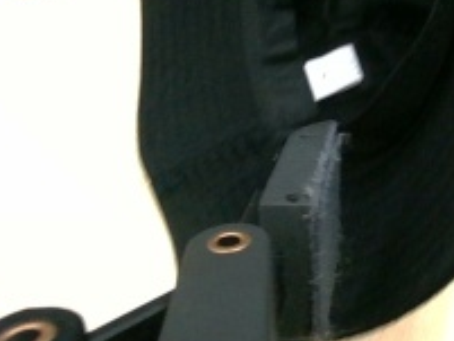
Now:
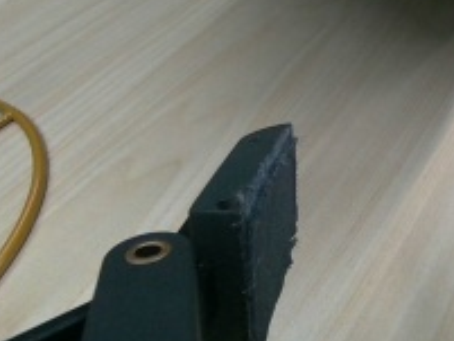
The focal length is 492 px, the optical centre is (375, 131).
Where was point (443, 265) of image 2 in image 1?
out of view
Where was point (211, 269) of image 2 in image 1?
on the gripper
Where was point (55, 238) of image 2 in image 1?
out of view
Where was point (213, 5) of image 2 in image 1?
hidden
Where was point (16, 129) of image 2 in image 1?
out of view
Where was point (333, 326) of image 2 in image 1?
out of view
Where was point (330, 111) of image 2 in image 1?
hidden
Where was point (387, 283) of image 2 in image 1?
out of view
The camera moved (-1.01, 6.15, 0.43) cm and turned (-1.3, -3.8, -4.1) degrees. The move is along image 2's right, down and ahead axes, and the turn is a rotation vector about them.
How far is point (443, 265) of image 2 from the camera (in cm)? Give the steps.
Match in image 1: out of view, so can't triangulate
Depth by eye ~ 18.3 cm
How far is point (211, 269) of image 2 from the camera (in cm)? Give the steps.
Match in image 1: it moves with the camera, so can't triangulate
Depth by eye ~ 7.3 cm
